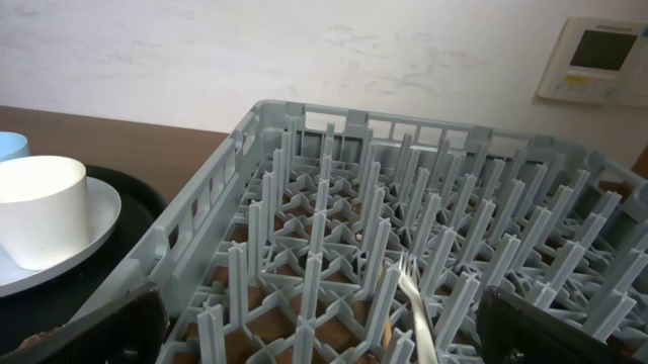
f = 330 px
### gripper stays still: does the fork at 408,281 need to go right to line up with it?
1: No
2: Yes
1

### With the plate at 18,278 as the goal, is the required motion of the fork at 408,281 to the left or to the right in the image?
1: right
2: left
2

